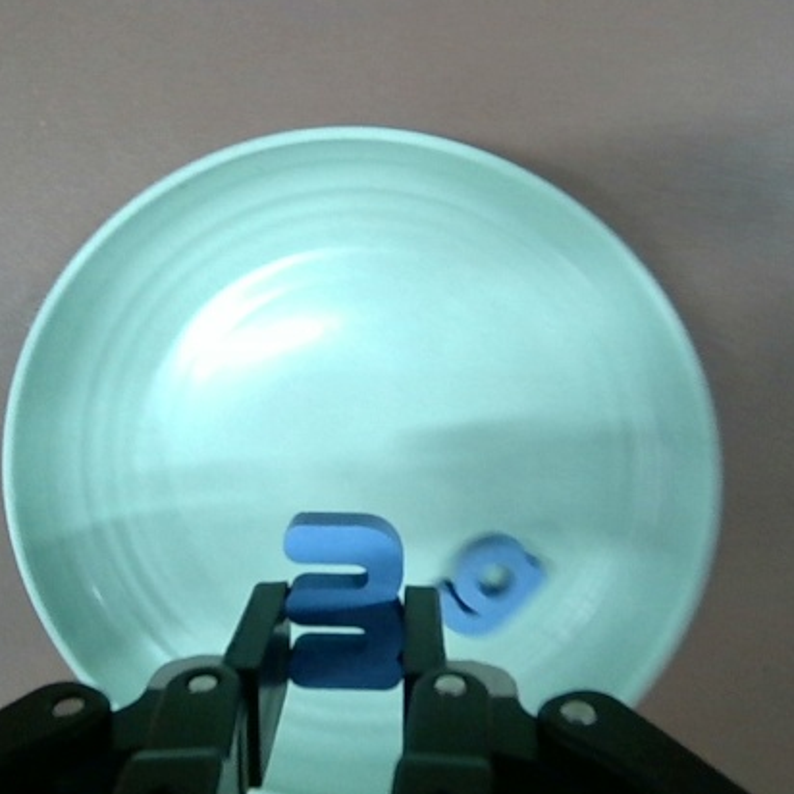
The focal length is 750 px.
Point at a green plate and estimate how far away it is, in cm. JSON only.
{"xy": [332, 320], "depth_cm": 22.3}
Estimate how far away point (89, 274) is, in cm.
20.4
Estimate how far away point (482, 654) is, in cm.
23.5
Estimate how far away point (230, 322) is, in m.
0.223
